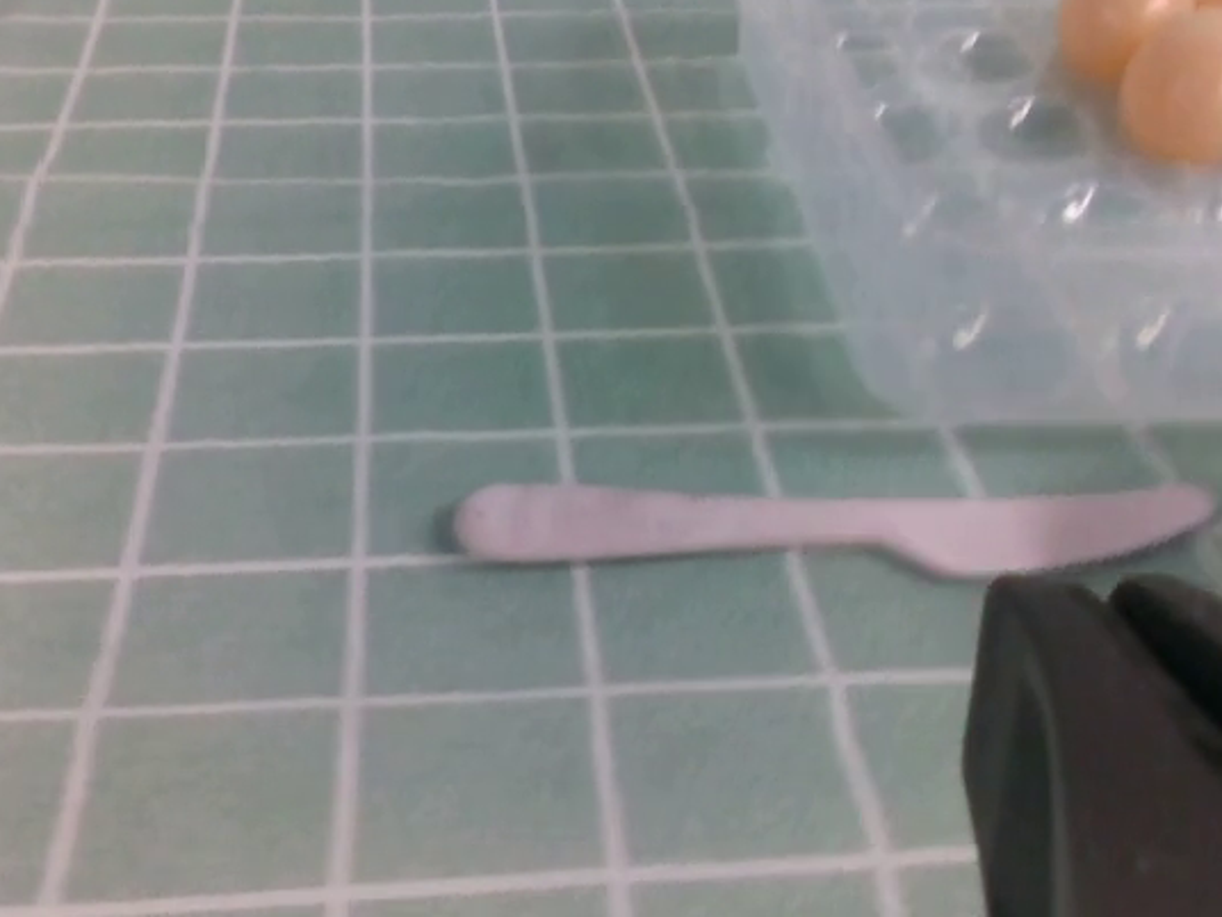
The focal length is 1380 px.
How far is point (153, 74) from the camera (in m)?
0.47
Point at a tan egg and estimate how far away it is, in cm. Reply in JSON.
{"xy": [1200, 78], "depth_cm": 41.2}
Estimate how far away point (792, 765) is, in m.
0.25
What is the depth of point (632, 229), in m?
0.39
